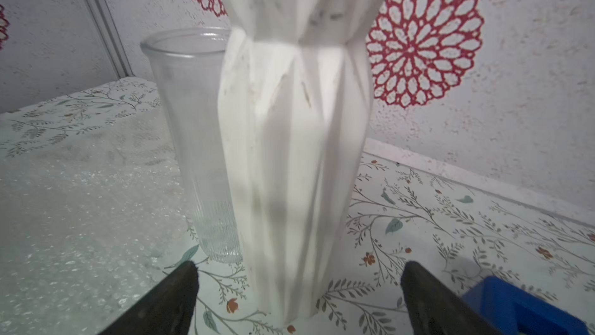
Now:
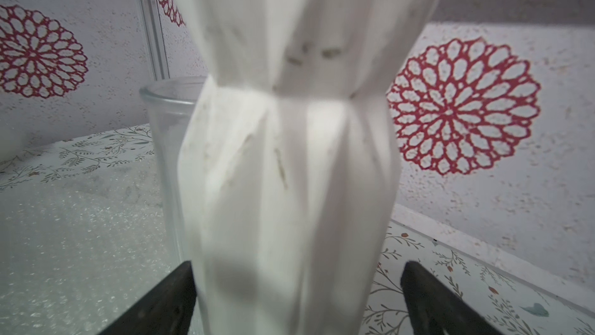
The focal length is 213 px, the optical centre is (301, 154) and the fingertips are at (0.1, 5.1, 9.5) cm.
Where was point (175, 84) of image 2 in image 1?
[165, 38]
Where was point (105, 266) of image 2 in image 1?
[118, 219]
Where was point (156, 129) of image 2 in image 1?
[161, 83]
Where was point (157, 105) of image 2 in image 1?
[158, 59]
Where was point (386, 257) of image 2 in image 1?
[359, 180]
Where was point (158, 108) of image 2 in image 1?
[161, 62]
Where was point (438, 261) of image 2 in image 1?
[399, 177]
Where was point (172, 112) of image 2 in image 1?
[172, 65]
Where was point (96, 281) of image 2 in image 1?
[115, 231]
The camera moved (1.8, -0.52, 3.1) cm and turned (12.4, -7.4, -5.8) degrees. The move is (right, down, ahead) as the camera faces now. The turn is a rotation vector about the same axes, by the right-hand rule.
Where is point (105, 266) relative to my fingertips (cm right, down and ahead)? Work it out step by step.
Same point in image 1: (118, 219)
Lens distortion: small
Corrected for the turn = (118, 219) rotated by (-12.4, 7.4, 5.8) degrees = (142, 246)
Shift in x = 142 - 105 = 37 px
Pixels from centre = 142 - 301 = -159 px
Depth = (focal length * move right - pixels from centre * move ahead) / shift = (213 * 1.8 - (-159) * 3.1) / 37 = (383.4 - (-492.9)) / 37 = 876.3 / 37 = 23.7 cm
Right of the camera: about -21.8 cm
Down from the camera: about 11.7 cm
Offset = (right, down, depth) - fingertips = (-21.8, 11.7, 23.7) - (0.1, 5.1, 9.5) = (-21.9, 6.6, 14.2) cm
Would closing now pinch that exact spot? no
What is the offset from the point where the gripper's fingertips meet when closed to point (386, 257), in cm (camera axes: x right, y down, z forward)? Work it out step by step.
Same point in image 1: (359, 180)
Lens distortion: small, but non-square pixels can throw off triangulation
Estimated depth: about 27.6 cm
Right of the camera: about 11.1 cm
Down from the camera: about 12.5 cm
Offset = (right, down, depth) - fingertips = (11.1, 12.5, 27.6) - (0.1, 5.1, 9.5) = (11.0, 7.4, 18.1) cm
Would closing now pinch that exact spot? no
